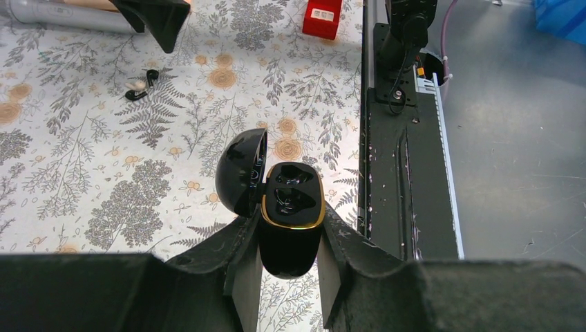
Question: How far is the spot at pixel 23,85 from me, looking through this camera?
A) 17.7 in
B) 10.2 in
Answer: A

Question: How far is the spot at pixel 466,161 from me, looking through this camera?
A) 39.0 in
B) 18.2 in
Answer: B

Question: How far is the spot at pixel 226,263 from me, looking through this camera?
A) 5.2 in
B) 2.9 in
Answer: B

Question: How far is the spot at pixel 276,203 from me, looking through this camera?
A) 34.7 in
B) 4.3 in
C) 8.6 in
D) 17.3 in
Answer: B

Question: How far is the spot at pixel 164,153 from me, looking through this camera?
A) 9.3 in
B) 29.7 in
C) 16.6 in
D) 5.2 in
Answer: C

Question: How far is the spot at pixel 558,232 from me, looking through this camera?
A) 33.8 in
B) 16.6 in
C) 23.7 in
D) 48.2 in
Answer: B

